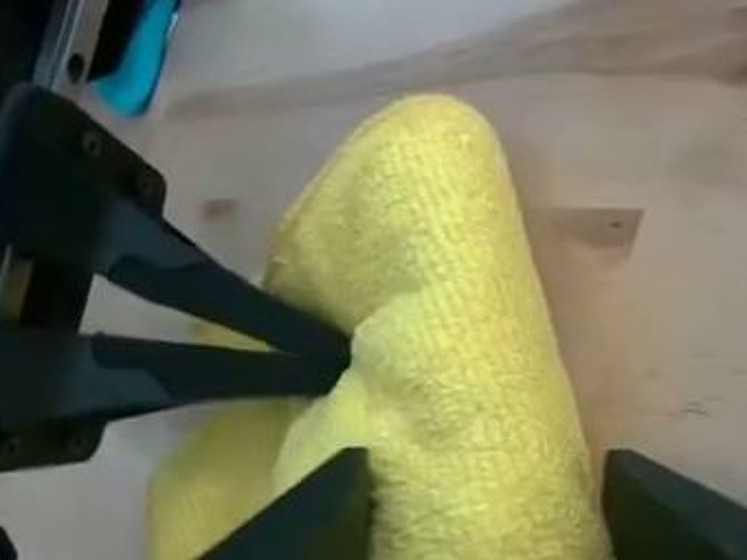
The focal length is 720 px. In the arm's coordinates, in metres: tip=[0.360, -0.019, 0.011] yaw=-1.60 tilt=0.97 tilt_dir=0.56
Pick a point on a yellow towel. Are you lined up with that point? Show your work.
Yellow towel: at (400, 258)
Going straight down, the gripper lands at: (507, 478)
Offset right in the picture ≈ -0.015 m
Offset up in the picture ≈ 0.040 m
Picture right, in the arm's axes = (cos(yaw), sin(yaw)) = (cos(-1.60), sin(-1.60)) = (-0.029, -1.000)
Picture up, in the arm's axes = (-sin(yaw), cos(yaw)) = (1.000, -0.029)
Move = offset right × picture right + offset up × picture up = -0.015 × (-0.029, -1.000) + 0.040 × (1.000, -0.029) = (0.040, 0.014) m
Goal = tip + move = (0.360, -0.019) + (0.040, 0.014) = (0.400, -0.005) m
Distance to move = √(0.040² + 0.014²) = 0.042 m
Lined up (within 0.02 m)? 0.042 ≥ 0.02, so no
